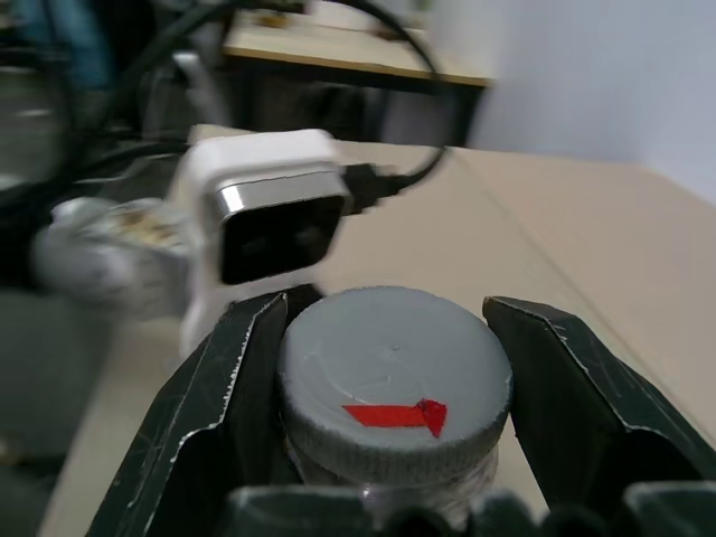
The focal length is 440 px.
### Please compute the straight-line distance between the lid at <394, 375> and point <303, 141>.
79 mm

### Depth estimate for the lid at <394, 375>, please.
81 mm

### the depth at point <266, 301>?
89 mm

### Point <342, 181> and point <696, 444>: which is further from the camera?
point <342, 181>

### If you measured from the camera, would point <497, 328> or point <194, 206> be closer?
point <497, 328>

